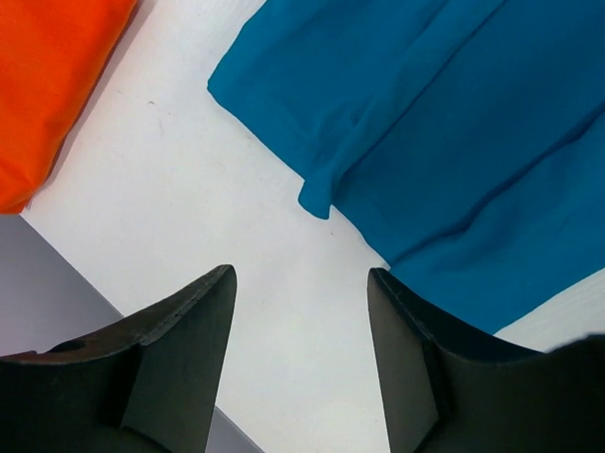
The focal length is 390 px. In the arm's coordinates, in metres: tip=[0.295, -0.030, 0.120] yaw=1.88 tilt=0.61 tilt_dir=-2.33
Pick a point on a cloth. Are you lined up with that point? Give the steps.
Cloth: pixel (61, 28)
Where the gripper would land if lowered straight down: (361, 200)
Gap right in the image ≈ -0.186 m
Gap up in the image ≈ 0.100 m
Image right, in the arm's axes = (cos(yaw), sin(yaw)) = (cos(1.88), sin(1.88)) = (-0.304, 0.953)
Image up, in the arm's axes = (-sin(yaw), cos(yaw)) = (-0.953, -0.304)
Move = gap right × image right + gap up × image up = -0.186 × (-0.304, 0.953) + 0.100 × (-0.953, -0.304) = (-0.039, -0.208) m
New position = tip + move = (0.295, -0.030) + (-0.039, -0.208) = (0.256, -0.238) m
Length of the move = √((-0.039)² + (-0.208)²) = 0.212 m
Lined up (within 0.02 m)? 0.212 ≥ 0.02, so no
